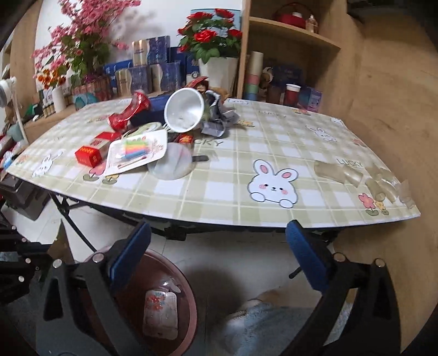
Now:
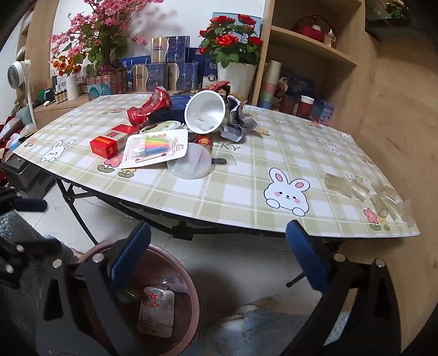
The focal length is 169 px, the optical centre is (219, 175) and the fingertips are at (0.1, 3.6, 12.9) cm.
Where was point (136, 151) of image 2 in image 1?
[117, 157]
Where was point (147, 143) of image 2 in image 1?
[127, 147]
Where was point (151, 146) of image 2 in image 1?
[131, 150]
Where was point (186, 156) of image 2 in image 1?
[166, 156]
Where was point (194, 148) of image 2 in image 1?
[173, 147]
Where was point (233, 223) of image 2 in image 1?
[215, 221]
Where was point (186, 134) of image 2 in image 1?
[165, 135]
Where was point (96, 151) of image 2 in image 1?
[81, 161]
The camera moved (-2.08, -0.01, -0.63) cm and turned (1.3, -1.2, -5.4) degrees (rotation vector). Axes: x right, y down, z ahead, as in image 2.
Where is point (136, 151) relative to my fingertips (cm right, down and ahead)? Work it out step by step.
Match in image 1: (117, 157)
Lens distortion: too large to triangulate
Estimated depth ≈ 24.2 cm
Right of the camera ≈ -13.1 cm
Down from the camera ≈ -3.8 cm
Offset = (right, down, depth) − fingertips = (-13.1, -3.8, 24.2) − (0.1, 3.6, 12.9) = (-13.2, -7.4, 11.3) cm
Between the fingers? no
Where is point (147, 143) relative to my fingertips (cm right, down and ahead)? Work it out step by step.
Match in image 1: (127, 147)
Lens distortion: too large to triangulate
Estimated depth ≈ 24.3 cm
Right of the camera ≈ -11.2 cm
Down from the camera ≈ -5.1 cm
Offset = (right, down, depth) − fingertips = (-11.2, -5.1, 24.3) − (0.1, 3.6, 12.9) = (-11.3, -8.7, 11.4) cm
Between the fingers? no
